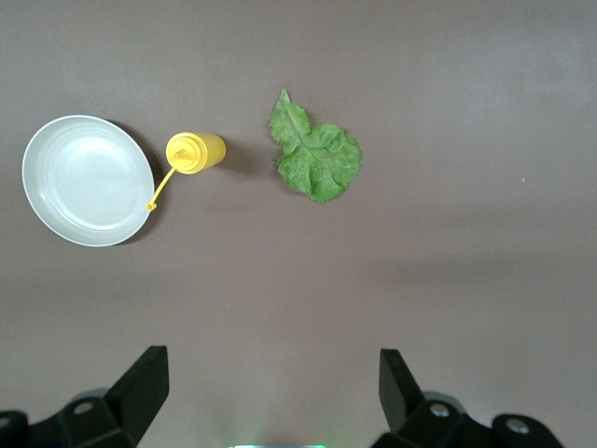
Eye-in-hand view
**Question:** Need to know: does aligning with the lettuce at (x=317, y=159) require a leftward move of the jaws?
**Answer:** No

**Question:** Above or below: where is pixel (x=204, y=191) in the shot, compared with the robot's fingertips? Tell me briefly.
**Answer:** Pixel (x=204, y=191) appears above the robot's fingertips in the shot.

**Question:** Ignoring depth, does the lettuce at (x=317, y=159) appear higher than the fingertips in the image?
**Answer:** Yes.

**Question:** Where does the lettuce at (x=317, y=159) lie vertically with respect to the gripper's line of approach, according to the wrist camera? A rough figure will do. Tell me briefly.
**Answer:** Should be 11 cm up.

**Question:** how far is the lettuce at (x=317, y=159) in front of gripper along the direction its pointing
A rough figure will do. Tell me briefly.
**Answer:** Looks like 39 cm.

